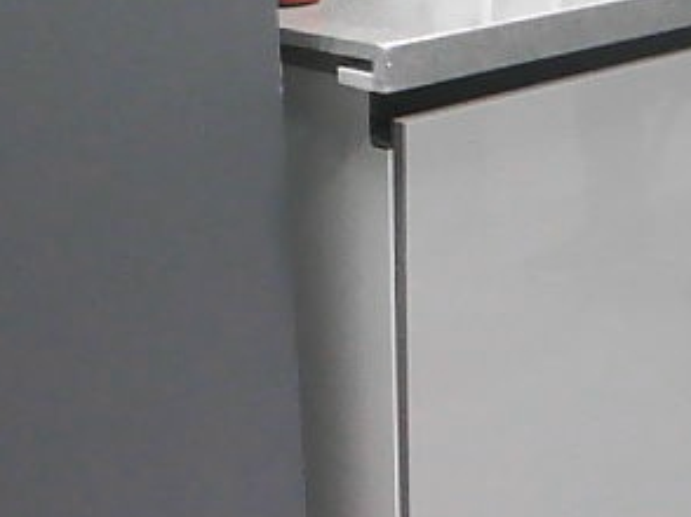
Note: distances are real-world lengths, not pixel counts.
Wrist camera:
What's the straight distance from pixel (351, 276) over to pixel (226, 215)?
~27.4 cm

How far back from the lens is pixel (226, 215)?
Approximately 87.1 cm.

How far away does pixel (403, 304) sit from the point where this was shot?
109.0 cm.

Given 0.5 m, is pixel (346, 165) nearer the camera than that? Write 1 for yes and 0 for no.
0

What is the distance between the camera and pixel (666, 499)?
The camera is 141.9 cm from pixel (666, 499).

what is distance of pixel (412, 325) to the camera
Roughly 110.9 cm.

